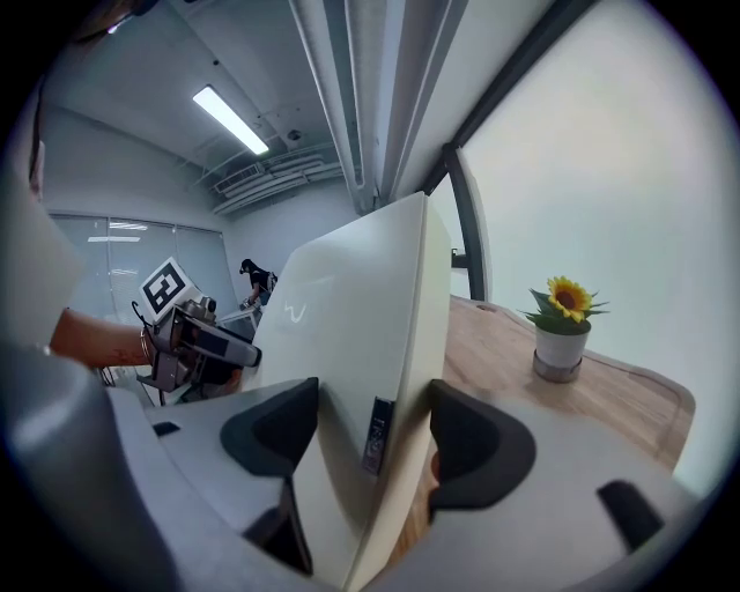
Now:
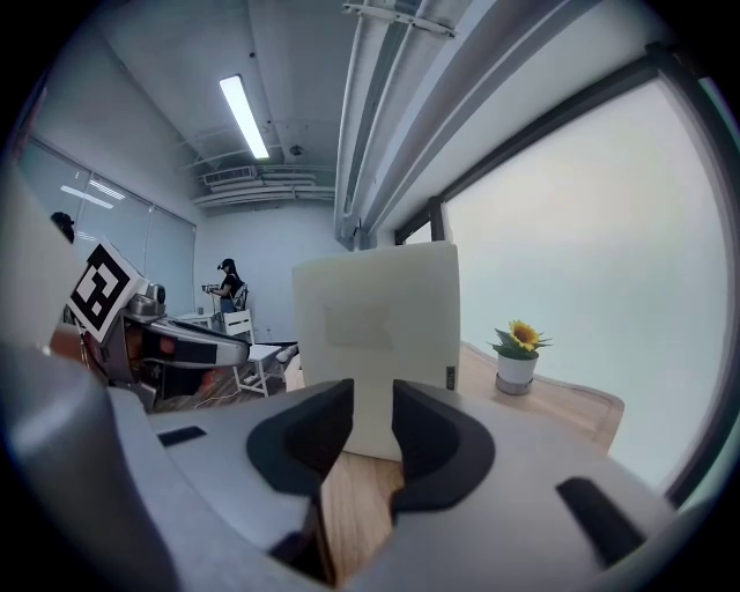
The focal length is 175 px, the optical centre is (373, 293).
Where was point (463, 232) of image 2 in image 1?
[485, 179]
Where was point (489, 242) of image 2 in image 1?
[519, 183]
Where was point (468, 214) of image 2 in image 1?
[486, 157]
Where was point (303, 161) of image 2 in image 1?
[306, 143]
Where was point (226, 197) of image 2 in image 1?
[241, 199]
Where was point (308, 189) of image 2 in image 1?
[317, 169]
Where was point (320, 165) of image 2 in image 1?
[324, 143]
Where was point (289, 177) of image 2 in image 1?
[296, 163]
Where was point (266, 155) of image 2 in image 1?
[266, 149]
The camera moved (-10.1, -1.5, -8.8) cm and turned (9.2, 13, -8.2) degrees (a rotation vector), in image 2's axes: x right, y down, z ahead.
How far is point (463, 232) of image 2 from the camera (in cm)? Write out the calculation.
In image 1: (485, 179)
Lens distortion: too large to triangulate
Estimated depth ~ 120.2 cm
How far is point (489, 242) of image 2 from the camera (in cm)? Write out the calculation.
In image 1: (519, 183)
Lens distortion: too large to triangulate
Estimated depth ~ 96.6 cm
